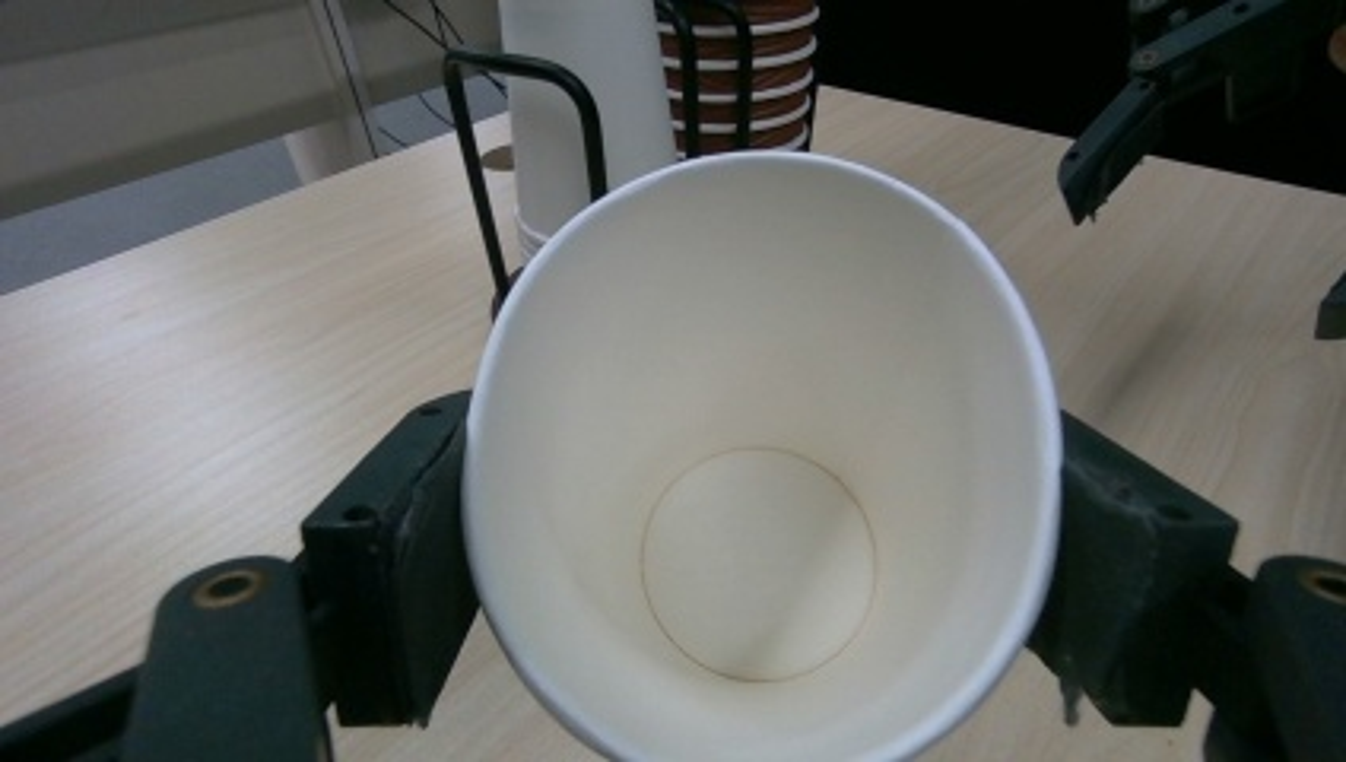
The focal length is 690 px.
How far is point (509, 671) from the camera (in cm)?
19.9
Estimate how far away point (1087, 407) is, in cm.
26.7
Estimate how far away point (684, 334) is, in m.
0.11
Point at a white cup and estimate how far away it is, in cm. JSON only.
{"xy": [763, 471], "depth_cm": 13.8}
